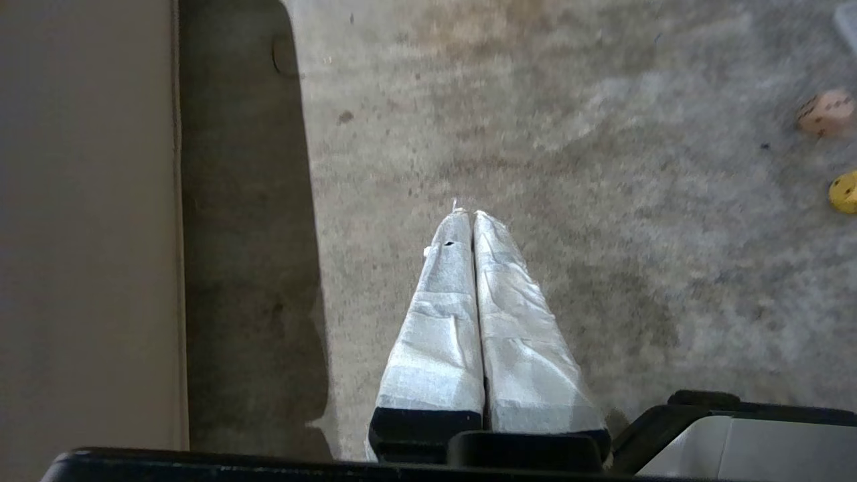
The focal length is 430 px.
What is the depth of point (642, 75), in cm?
72.7
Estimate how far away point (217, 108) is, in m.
0.73
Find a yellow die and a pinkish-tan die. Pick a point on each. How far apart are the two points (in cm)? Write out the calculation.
Yellow die: at (843, 188), depth ≈ 64.5 cm
Pinkish-tan die: at (825, 114), depth ≈ 65.3 cm
Gap in the image plane ≈ 11.5 cm
Depth gap = 65.3 − 64.5 = 0.8 cm
Straight-line distance = √(gap in the image plane² + depth gap²) = √(11.5² + 0.8²) = 11.5 cm
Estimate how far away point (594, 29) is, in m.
0.75
